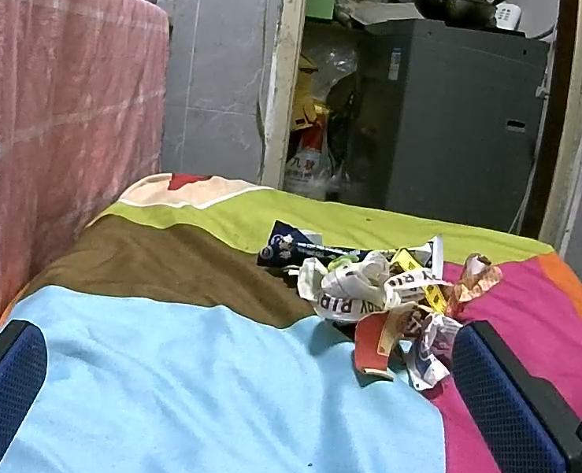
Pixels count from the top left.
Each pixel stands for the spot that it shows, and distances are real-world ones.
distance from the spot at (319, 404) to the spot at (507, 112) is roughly 133 cm
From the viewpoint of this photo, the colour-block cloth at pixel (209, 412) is 23 cm away.
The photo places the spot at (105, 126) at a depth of 51 cm.
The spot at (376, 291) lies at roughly 28 cm from the camera.
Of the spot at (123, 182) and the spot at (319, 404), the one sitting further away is the spot at (123, 182).
